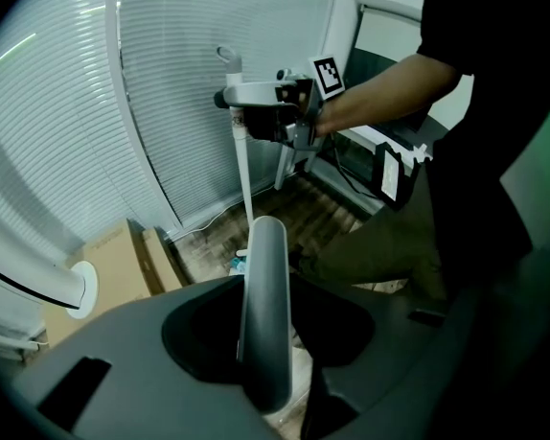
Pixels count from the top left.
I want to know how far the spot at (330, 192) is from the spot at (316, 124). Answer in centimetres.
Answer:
around 129.1cm
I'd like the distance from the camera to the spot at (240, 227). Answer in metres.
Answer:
around 1.031m
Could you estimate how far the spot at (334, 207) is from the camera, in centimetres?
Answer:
around 129.3cm
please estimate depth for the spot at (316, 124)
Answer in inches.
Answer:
around 8.2in
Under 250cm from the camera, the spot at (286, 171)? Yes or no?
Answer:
yes
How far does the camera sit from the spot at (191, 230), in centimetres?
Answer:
around 94.0cm
